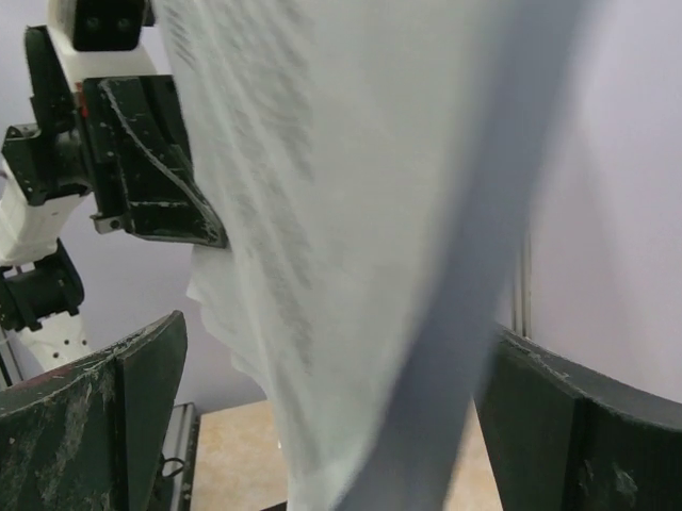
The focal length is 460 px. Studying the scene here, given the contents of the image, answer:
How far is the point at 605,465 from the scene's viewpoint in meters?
0.07

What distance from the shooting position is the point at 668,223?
2.067 feet

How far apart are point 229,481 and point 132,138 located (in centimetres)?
61.5

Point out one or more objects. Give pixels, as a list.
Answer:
- sheets [354, 245]

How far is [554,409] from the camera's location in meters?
0.09

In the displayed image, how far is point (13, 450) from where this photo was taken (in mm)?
67

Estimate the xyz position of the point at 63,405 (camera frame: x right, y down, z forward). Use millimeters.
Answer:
(-49, 26, 80)

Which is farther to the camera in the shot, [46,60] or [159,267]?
[159,267]

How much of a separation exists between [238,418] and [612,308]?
27.18 inches

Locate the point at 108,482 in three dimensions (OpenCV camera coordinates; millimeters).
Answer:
(-49, 48, 95)

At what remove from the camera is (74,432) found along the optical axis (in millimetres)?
83

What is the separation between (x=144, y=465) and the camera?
0.11 m

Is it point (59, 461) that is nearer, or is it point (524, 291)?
point (59, 461)

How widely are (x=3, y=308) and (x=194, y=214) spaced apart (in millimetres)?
414

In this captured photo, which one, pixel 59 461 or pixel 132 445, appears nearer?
pixel 59 461

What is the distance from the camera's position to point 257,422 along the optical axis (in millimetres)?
850

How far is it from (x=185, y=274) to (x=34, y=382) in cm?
80.3

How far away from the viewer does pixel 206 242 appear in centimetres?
27.1
